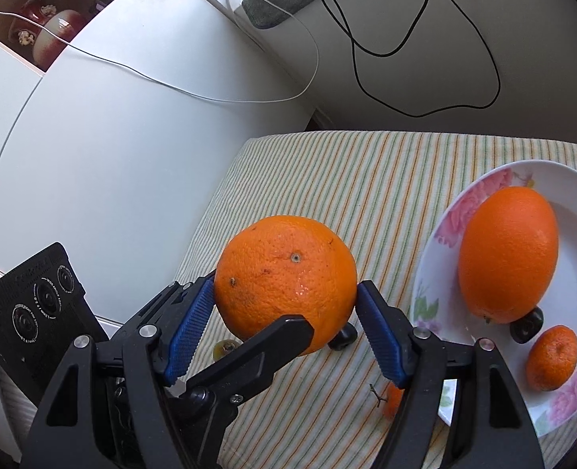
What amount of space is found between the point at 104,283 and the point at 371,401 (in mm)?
416

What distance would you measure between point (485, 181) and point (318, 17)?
368 millimetres

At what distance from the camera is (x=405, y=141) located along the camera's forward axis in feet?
0.684

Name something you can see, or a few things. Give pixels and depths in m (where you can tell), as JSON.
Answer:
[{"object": "small mandarin", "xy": [553, 358]}, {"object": "flowered plate", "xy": [435, 277], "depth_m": 0.130}, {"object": "dark little fruit", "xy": [526, 322]}]

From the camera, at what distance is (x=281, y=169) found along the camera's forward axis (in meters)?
0.318

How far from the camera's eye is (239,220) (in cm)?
33.7

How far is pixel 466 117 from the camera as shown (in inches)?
12.82

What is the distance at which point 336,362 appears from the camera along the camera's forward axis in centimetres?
17.5

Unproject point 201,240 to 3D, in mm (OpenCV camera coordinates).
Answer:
(-141, 11, 382)

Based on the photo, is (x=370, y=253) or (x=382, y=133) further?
(x=382, y=133)

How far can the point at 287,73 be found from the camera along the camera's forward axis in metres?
0.467

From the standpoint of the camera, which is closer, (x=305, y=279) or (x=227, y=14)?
(x=305, y=279)

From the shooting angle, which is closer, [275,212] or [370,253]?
[370,253]

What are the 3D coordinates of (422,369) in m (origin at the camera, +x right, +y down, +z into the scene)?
(0.040, 0.041, 0.057)

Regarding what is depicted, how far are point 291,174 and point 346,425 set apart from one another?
277 millimetres

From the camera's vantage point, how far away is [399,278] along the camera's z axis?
171 mm

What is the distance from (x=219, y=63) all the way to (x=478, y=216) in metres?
0.472

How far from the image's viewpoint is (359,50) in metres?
0.317
